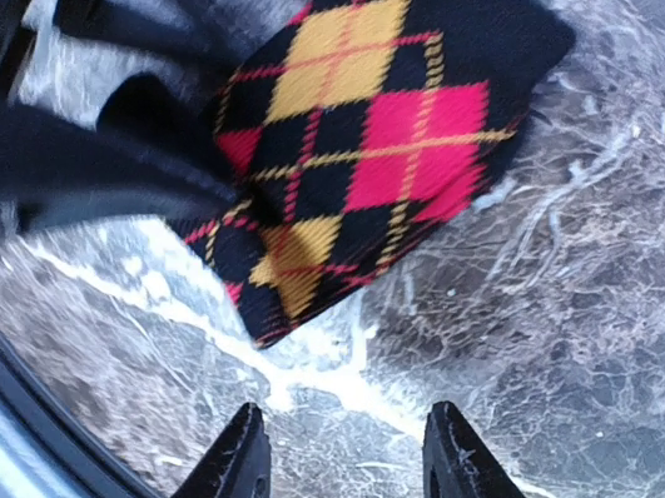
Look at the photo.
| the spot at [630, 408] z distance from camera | 0.128 m |
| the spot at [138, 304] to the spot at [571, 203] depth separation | 0.039 m |
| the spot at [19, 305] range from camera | 0.186 m |
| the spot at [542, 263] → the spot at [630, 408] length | 0.071 m |
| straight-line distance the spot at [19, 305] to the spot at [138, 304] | 0.088 m |
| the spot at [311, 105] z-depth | 0.130 m |
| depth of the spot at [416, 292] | 0.141 m |
